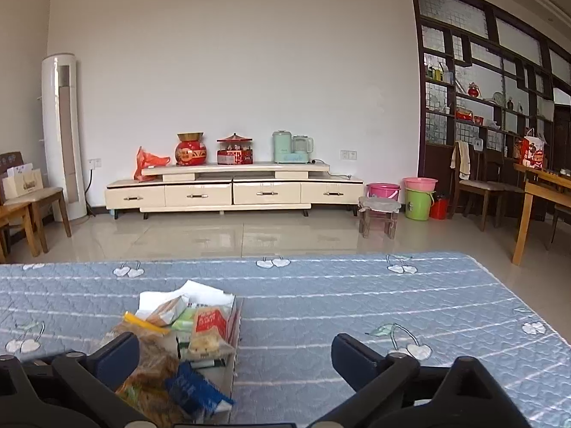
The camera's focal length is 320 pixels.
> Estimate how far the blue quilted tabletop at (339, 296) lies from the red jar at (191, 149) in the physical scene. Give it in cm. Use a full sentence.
distance from the red jar at (191, 149) to the blue quilted tabletop at (339, 296) is roughly 231.1 centimetres
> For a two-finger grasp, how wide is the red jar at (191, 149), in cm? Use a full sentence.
The real-world width of the red jar at (191, 149) is close to 25.7 centimetres.
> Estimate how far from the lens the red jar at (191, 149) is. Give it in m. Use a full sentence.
The red jar at (191, 149) sits 2.512 metres from the camera.
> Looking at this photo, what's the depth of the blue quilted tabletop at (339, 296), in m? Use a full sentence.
The depth of the blue quilted tabletop at (339, 296) is 0.483 metres.
